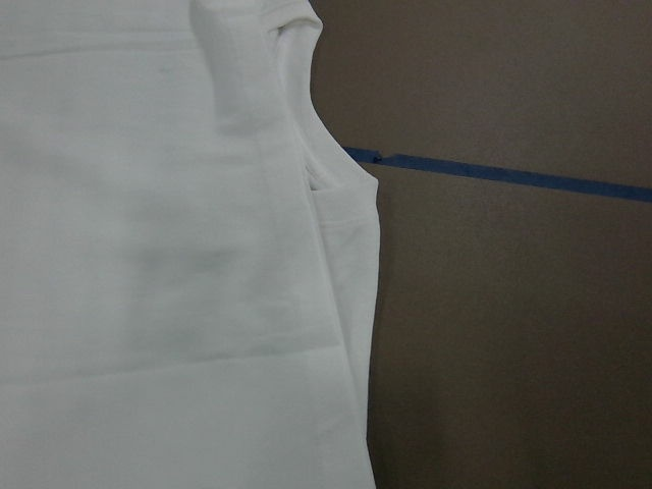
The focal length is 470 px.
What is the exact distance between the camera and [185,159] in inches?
11.56

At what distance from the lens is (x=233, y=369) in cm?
23.8

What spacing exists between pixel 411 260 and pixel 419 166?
0.217 feet

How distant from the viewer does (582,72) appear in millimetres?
336

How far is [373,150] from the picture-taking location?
0.30m

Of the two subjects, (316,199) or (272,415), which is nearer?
(272,415)

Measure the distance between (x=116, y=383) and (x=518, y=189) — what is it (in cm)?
25.2

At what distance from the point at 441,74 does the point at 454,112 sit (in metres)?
0.04

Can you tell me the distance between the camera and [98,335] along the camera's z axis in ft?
0.80

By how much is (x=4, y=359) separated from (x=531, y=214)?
0.30 m

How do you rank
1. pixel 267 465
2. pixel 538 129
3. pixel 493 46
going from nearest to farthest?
pixel 267 465 → pixel 538 129 → pixel 493 46

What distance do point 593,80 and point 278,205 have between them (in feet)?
0.79

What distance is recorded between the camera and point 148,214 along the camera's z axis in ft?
0.91

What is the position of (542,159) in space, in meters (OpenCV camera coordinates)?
(0.138, -0.054, 0.302)

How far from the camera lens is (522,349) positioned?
0.813 ft

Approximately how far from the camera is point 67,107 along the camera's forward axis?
31.1 cm

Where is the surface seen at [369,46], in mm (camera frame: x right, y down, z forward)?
(31, -145, 347)

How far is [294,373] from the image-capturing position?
0.779 ft

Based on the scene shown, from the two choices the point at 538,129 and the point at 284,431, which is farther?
the point at 538,129

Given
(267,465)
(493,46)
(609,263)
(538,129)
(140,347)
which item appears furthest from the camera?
(493,46)

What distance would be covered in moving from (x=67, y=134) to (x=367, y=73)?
0.20 metres

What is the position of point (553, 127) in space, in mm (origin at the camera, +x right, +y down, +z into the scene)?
(151, -77, 314)

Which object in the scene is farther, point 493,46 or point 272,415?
point 493,46
